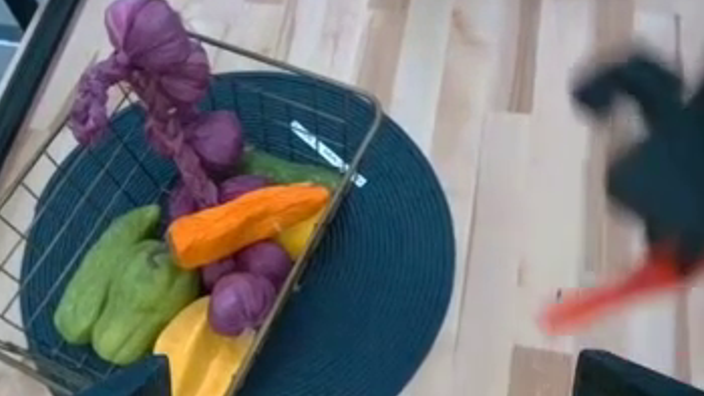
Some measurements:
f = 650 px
Prompt: what depth is pixel column 546, row 73 at
Answer in centimeters.
Response: About 65.4 cm.

Prompt: What depth does the camera see pixel column 163, row 234 at (centimeters)?
Response: It's roughly 55.0 cm from the lens.

Prompt: Going by depth from the camera, is pixel column 548, row 208 the nearer one relative to pixel column 654, row 177? True or false?
Response: false

Prompt: How far is pixel column 564, row 157 beyond pixel column 453, row 378 as seen from the camera (centimeters)?
Response: Just about 10.2 cm.

Prompt: Give me the direct distance from pixel column 163, row 234 to pixel column 662, row 208. Answer in centimeters.
Response: About 39.8 cm apart.

